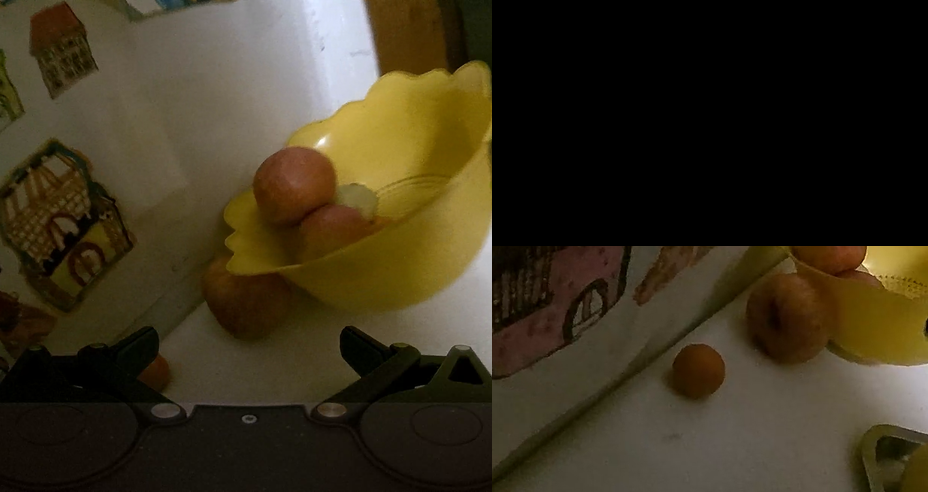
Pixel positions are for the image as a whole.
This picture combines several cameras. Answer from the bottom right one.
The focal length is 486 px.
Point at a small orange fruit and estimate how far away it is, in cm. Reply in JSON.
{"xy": [698, 369], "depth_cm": 29.4}
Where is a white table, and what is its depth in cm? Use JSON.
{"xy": [650, 488], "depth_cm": 24.9}
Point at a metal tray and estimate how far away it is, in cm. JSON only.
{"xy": [878, 462], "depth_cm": 31.3}
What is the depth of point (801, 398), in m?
0.341
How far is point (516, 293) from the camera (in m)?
0.149
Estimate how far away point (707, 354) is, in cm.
29.7
